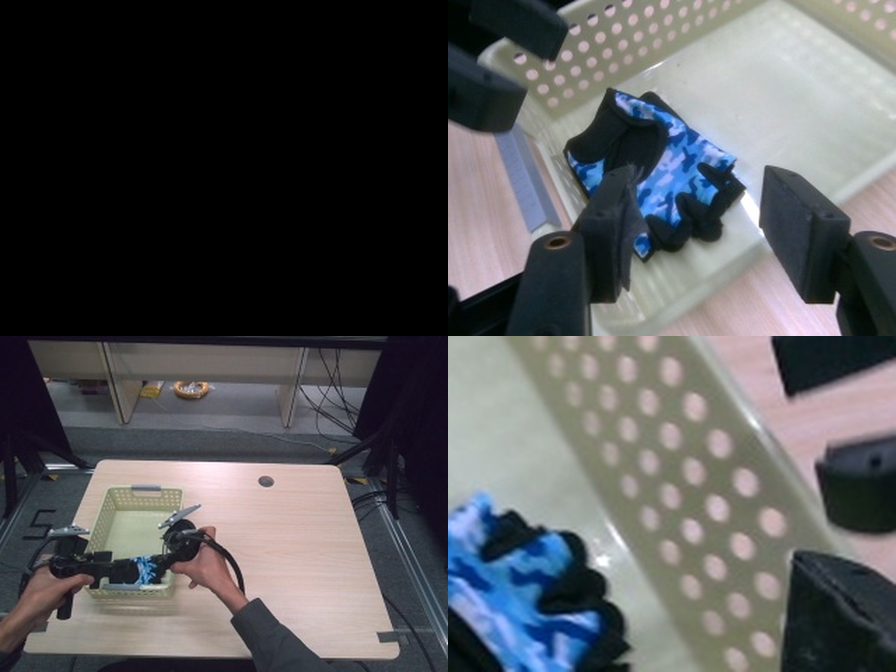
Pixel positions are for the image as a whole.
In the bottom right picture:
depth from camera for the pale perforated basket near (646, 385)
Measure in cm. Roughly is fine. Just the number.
23
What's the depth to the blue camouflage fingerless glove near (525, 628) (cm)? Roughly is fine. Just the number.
20
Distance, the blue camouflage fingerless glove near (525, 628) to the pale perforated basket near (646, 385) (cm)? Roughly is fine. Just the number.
9
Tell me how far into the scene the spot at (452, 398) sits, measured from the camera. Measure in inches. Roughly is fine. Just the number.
10
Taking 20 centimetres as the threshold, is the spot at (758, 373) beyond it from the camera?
yes
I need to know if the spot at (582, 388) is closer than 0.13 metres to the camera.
no
